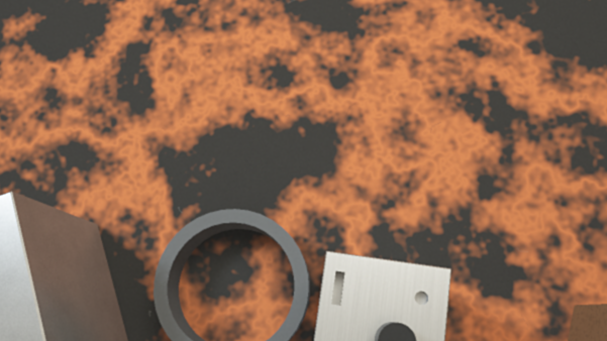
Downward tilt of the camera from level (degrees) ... 74
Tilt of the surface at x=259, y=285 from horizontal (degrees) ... 0
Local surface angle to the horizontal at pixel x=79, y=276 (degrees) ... 90
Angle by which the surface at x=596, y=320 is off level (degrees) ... 90
